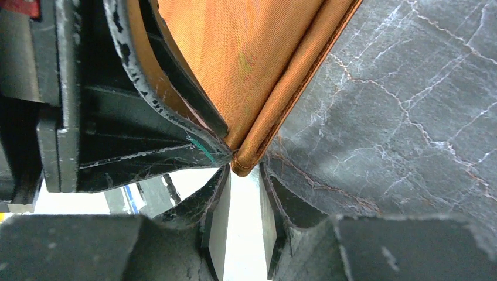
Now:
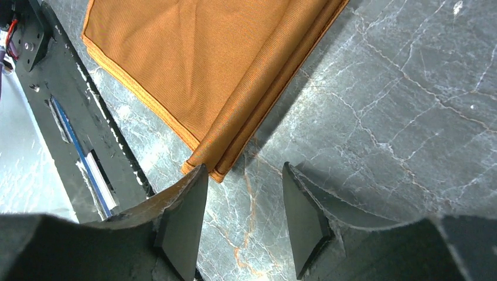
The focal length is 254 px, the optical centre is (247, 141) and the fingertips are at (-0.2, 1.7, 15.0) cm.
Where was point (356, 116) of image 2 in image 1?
[402, 107]
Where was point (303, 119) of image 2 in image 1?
[335, 114]
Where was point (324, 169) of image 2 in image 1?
[361, 174]
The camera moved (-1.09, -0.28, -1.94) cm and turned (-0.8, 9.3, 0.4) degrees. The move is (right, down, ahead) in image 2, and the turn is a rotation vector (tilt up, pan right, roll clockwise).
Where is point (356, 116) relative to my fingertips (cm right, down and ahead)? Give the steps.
In image 1: (402, 107)
Lens distortion: small
Without the rotation = (402, 107) rotated by (0.8, -9.3, -0.4) degrees = (350, 105)
Disparity in y = 105 − 116 = -11 px
Pixels from centre = 105 − 141 = -36 px
Depth = (focal length × move down − pixels from centre × move ahead) / disparity = (254 × (-0.28) − (-36) × (-1.94)) / (-11) = (-71.12 − 69.84) / (-11) = -140.96 / (-11) = 12.8 cm
Right of the camera = (x − centre x) × depth / focal length = (356 − 247) × 12.8 / 254 = 5.5 cm
Down from the camera = (y − centre y) × depth / focal length = (116 − 141) × 12.8 / 254 = -1.3 cm
Offset = (right, down, depth) − fingertips = (5.5, -1.3, 12.8) − (-0.2, 1.7, 15.0) = (5.7, -3.0, -2.2) cm
Is that point where the fingertips would close? no
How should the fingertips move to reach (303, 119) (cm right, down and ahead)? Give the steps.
In image 1: (335, 114)
Lens distortion: small
Without the rotation = (335, 114) rotated by (0.8, -9.3, -0.4) degrees = (291, 111)
Disparity in x = 291 − 303 = -12 px
Pixels from centre = 291 − 247 = 44 px
Depth = (focal length × move right − pixels from centre × move ahead) / disparity = (254 × (-1.09) − 44 × (-1.94)) / (-12) = (-276.86 − (-85.36)) / (-12) = -191.5 / (-12) = 16.0 cm
Right of the camera = (x − centre x) × depth / focal length = (303 − 247) × 16.0 / 254 = 3.5 cm
Down from the camera = (y − centre y) × depth / focal length = (119 − 141) × 16.0 / 254 = -1.4 cm
Offset = (right, down, depth) − fingertips = (3.5, -1.4, 16.0) − (-0.2, 1.7, 15.0) = (3.7, -3.1, 1.0) cm
Is that point where the fingertips would close? no
